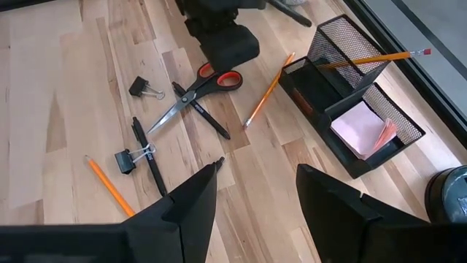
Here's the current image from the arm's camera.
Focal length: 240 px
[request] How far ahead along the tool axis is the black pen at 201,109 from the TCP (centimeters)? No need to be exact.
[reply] 28 cm
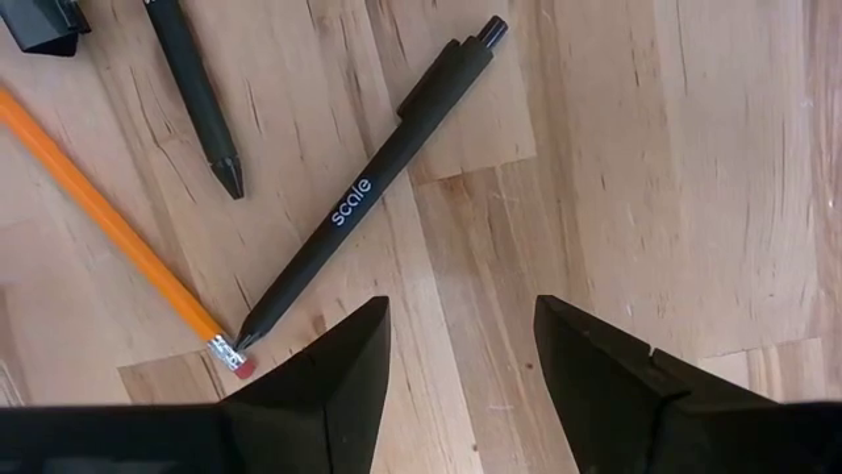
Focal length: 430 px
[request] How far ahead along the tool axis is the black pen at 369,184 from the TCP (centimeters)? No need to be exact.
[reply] 4 cm
